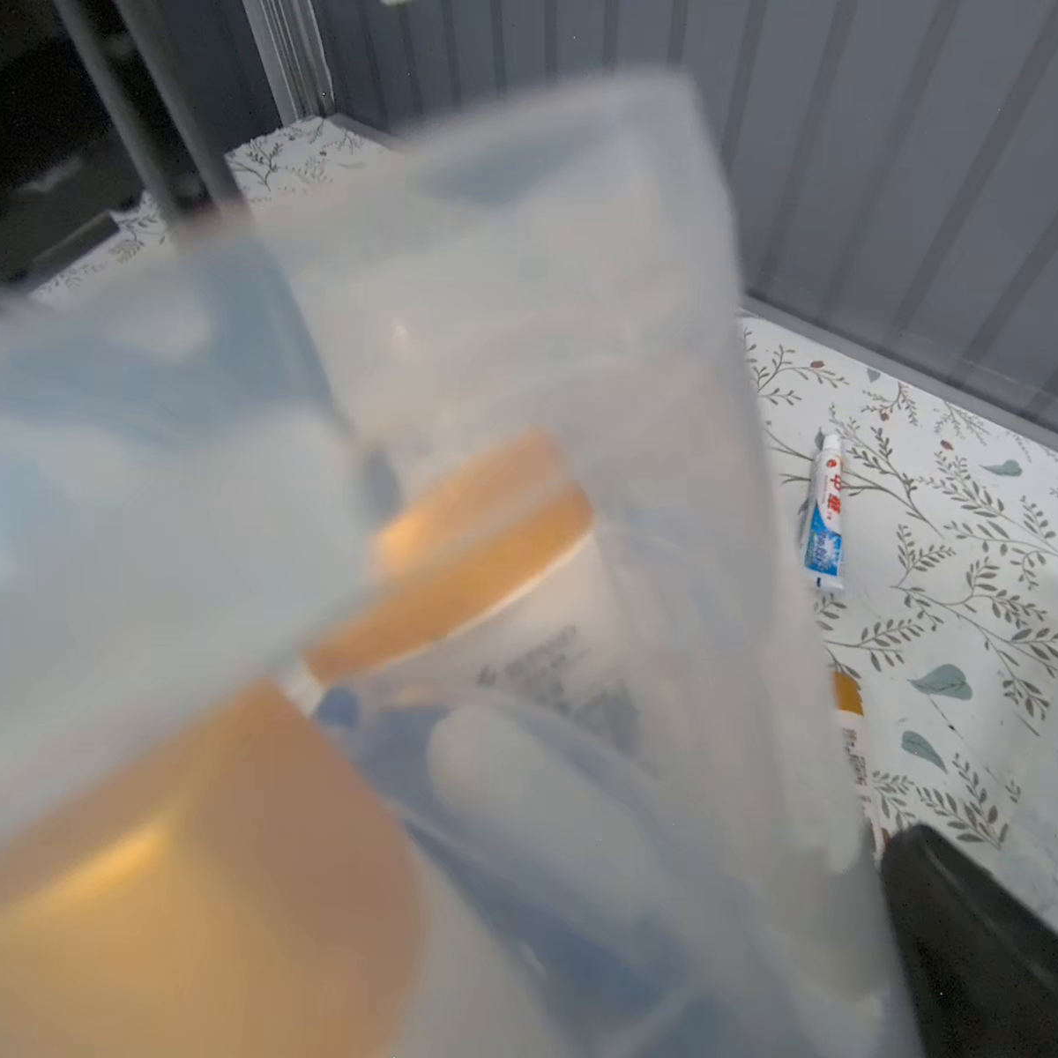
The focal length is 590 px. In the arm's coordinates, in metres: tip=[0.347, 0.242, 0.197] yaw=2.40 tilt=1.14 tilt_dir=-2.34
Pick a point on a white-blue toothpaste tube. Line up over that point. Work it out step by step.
White-blue toothpaste tube: pixel (827, 521)
Spot straight below the gripper: (574, 958)
Gap right in the image ≈ 0.143 m
Gap up in the image ≈ 0.205 m
Image right, in the arm's axes = (cos(yaw), sin(yaw)) = (cos(2.40), sin(2.40)) = (-0.737, 0.675)
Image up, in the arm's axes = (-sin(yaw), cos(yaw)) = (-0.675, -0.737)
Move = gap right * image right + gap up * image up = 0.143 * (-0.737, 0.675) + 0.205 * (-0.675, -0.737) = (-0.244, -0.055) m
Target = tip + move = (0.347, 0.242) + (-0.244, -0.055) = (0.103, 0.187) m
Length of the move = sqrt((-0.244)^2 + (-0.055)^2) = 0.250 m
Lined up already (within 0.02 m)? 0.250 >= 0.02, so no
